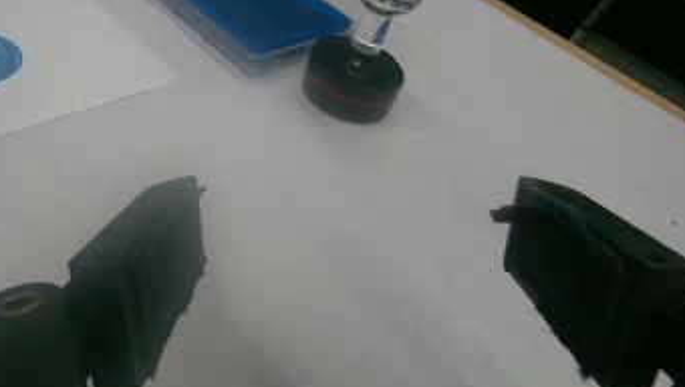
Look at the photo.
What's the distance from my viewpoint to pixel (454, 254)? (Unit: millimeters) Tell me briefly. Pixel (454, 254) is at a depth of 195 mm.
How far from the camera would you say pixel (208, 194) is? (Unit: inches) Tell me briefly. Pixel (208, 194) appears at a camera distance of 6.8 in.
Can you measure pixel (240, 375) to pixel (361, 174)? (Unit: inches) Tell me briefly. Going straight from pixel (240, 375) to pixel (361, 174) covers 4.3 in.
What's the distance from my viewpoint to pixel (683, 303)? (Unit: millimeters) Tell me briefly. Looking through the camera, pixel (683, 303) is about 69 mm away.
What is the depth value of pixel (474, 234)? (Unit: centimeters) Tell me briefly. In camera coordinates, pixel (474, 234) has a depth of 20.8 cm.
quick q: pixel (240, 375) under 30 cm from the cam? yes
